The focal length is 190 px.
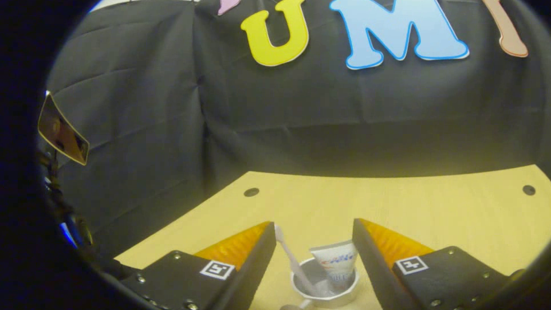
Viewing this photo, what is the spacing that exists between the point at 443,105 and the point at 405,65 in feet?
0.503

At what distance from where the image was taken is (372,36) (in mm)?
353

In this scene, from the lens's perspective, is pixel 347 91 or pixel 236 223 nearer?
pixel 236 223

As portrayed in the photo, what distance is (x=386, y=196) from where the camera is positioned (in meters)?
0.365

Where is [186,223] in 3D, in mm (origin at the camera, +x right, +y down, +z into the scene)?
(-252, 209, 430)

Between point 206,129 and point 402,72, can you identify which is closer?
point 402,72

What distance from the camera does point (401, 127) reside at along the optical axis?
0.405m

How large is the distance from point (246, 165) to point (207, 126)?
0.344 metres

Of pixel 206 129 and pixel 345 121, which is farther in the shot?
pixel 206 129

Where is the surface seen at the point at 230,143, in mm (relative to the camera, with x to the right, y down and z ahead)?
(-220, -60, 878)

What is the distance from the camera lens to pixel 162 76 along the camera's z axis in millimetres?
762

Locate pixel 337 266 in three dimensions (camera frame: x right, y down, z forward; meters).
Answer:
(0.053, 0.126, 0.142)

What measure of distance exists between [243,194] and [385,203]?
15.36 inches

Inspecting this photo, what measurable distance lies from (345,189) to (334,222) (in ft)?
0.462

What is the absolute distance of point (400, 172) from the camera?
452 mm

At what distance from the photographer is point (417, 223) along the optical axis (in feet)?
0.814

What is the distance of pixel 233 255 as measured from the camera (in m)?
0.096

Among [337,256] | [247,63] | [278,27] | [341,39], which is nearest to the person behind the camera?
[337,256]

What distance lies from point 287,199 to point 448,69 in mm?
572

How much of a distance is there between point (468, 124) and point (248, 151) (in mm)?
834

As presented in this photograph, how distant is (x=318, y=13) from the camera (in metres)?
0.411

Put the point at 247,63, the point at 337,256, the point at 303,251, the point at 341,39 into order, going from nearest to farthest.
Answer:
the point at 337,256 < the point at 303,251 < the point at 341,39 < the point at 247,63

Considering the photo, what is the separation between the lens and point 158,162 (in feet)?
2.525
